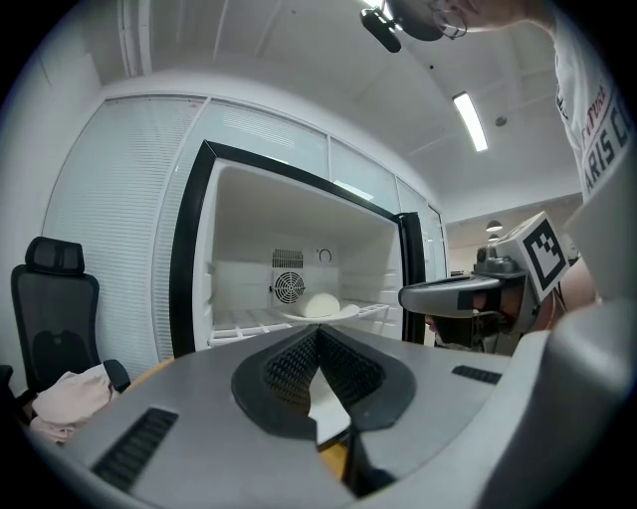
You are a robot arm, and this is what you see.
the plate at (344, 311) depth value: 25 centimeters
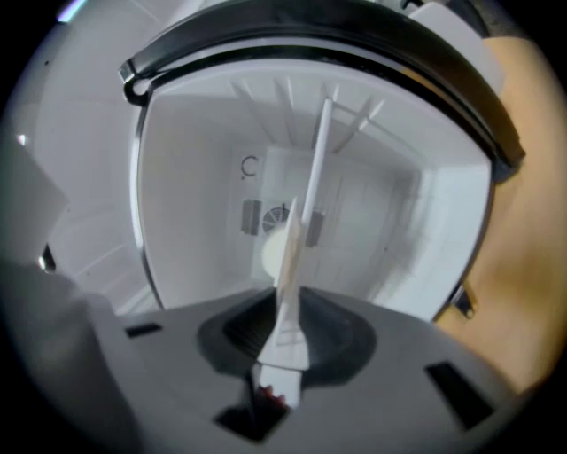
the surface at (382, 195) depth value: 25 centimeters
